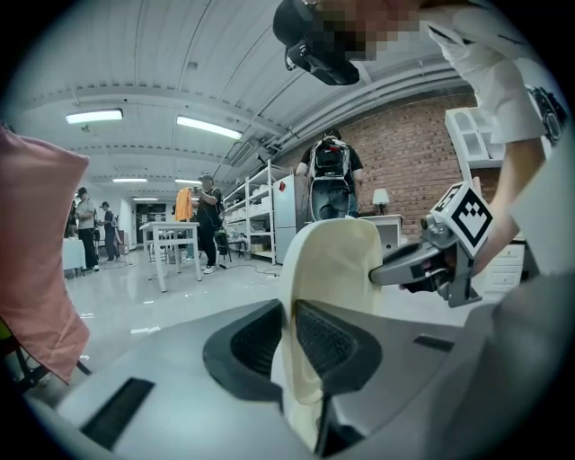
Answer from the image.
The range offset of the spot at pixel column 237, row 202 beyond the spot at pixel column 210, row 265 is 1.77 m.
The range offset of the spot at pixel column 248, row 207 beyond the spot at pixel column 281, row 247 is 0.82 m.
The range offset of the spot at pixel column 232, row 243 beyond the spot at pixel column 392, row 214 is 1.34 m.
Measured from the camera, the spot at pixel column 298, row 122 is 2.46 m away.
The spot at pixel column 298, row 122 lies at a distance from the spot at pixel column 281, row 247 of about 2.68 m.
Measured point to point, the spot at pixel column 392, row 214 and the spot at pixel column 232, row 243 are 3.03 m apart.
